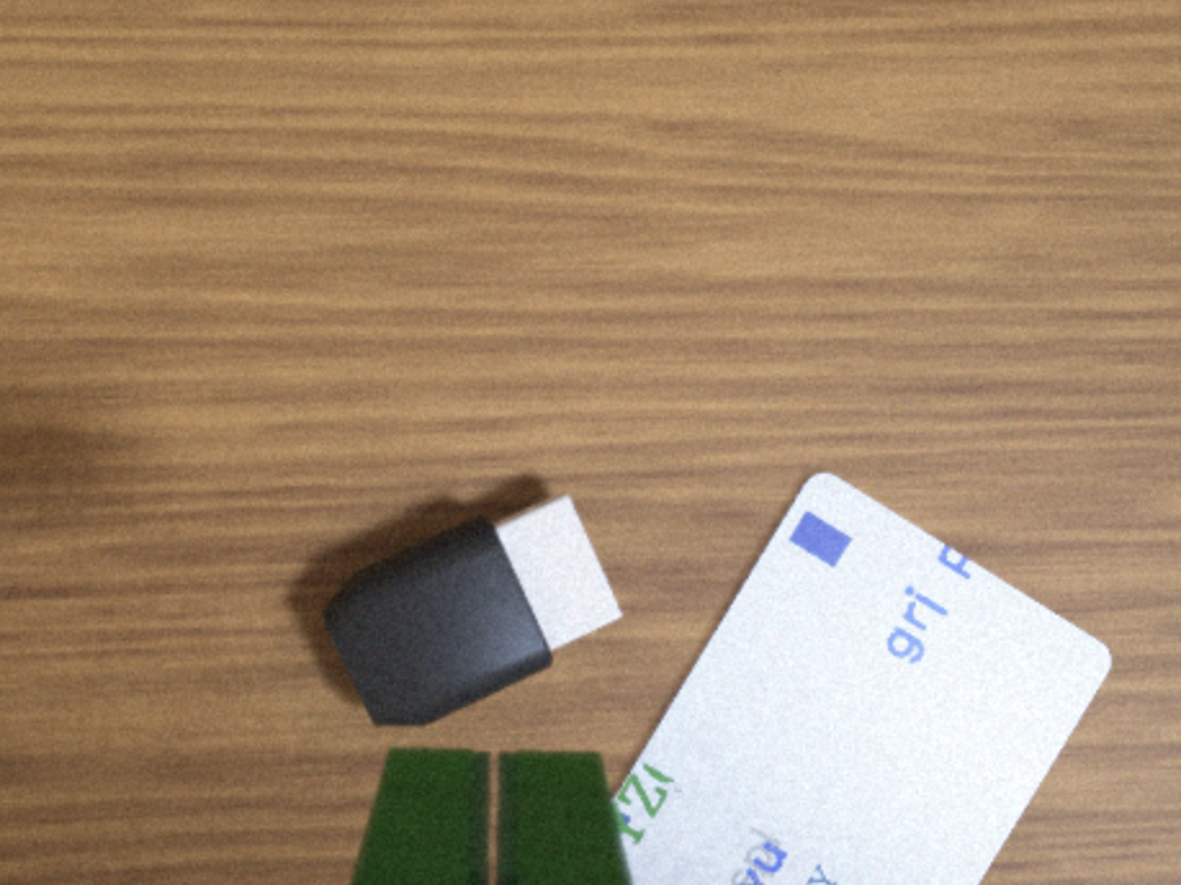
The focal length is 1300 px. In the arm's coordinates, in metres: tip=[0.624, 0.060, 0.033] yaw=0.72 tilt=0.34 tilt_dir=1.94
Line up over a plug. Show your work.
Plug: pixel (466, 613)
Where the gripper would land: (438, 653)
Gap right in the picture ≈ 0.004 m
Gap up in the picture ≈ 0.005 m
Picture right, in the arm's axes = (cos(yaw), sin(yaw)) = (cos(0.72), sin(0.72)) = (0.752, 0.659)
Picture up, in the arm's axes = (-sin(yaw), cos(yaw)) = (-0.659, 0.752)
Move = gap right × picture right + gap up × picture up = 0.004 × (0.752, 0.659) + 0.005 × (-0.659, 0.752) = (0.000, 0.006) m
New position = tip + move = (0.624, 0.060) + (0.000, 0.006) = (0.624, 0.066) m
Length of the move = √(0.000² + 0.006²) = 0.006 m
Lined up to begin with (within 0.02 m)? 0.006 < 0.02, so yes
